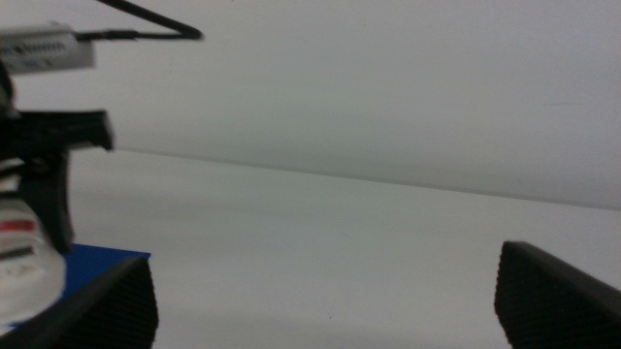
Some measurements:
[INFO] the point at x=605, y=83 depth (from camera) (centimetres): 60.4
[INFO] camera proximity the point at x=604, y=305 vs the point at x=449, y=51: point at x=604, y=305
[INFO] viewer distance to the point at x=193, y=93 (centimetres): 63.3
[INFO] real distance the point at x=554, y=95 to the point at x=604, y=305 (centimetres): 61.7
